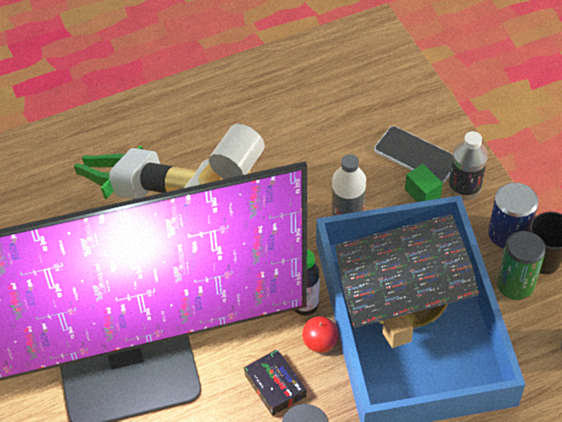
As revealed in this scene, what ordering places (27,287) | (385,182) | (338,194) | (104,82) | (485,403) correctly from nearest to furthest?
(27,287) → (485,403) → (338,194) → (385,182) → (104,82)

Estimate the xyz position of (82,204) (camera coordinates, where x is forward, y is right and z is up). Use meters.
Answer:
(2.215, -0.365, 0.012)

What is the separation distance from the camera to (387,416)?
1.900 m

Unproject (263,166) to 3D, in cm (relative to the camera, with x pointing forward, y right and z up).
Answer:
(226.0, -3.2, 8.3)

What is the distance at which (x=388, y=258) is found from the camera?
1.963 metres

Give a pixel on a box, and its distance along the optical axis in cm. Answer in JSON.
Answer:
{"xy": [275, 381], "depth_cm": 196.4}

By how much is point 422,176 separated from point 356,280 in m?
0.334

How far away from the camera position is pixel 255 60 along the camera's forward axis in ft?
7.940

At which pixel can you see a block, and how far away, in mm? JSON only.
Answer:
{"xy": [398, 331], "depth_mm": 1942}

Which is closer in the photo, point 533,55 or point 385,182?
point 385,182

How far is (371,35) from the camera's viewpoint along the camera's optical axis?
2.455m

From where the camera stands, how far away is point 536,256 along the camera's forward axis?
1986mm

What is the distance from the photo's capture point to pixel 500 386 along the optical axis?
74.75 inches

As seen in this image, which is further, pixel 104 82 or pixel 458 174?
pixel 104 82

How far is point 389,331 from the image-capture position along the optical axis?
1.954 metres

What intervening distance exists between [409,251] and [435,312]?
0.141 m

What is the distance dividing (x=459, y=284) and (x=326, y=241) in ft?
0.903

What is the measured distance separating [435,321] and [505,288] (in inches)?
5.28

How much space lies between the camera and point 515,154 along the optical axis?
3149mm
